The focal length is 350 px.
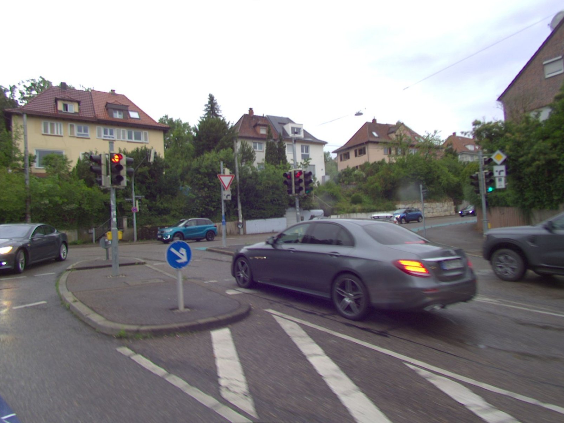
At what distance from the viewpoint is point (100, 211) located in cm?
2865

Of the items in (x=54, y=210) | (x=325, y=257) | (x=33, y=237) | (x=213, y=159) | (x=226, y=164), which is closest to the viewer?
(x=325, y=257)

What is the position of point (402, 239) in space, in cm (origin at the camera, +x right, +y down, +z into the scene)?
(182, 41, 549)

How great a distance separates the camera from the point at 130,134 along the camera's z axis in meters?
40.6

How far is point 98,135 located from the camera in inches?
1440

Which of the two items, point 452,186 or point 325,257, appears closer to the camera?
point 325,257

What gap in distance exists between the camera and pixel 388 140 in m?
64.6

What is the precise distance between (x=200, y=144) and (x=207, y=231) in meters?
21.3

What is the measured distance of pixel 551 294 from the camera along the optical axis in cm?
780

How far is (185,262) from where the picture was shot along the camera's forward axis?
40.6ft

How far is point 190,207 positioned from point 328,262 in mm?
28868

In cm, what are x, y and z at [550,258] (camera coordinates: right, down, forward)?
(579, 98, 802)

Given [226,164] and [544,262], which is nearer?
[544,262]

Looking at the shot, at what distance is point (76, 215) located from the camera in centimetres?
2598

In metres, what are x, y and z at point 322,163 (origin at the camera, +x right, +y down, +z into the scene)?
(6.18, -7.27, 54.77)

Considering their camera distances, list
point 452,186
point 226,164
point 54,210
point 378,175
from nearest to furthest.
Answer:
1. point 54,210
2. point 226,164
3. point 378,175
4. point 452,186

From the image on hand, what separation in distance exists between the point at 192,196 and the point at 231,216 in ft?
14.9

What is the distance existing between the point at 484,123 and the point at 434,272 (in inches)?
594

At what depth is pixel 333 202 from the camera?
4564 cm

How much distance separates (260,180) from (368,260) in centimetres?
3242

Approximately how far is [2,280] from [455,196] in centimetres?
6062

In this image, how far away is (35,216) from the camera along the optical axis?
24229 millimetres

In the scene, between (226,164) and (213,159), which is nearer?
(213,159)
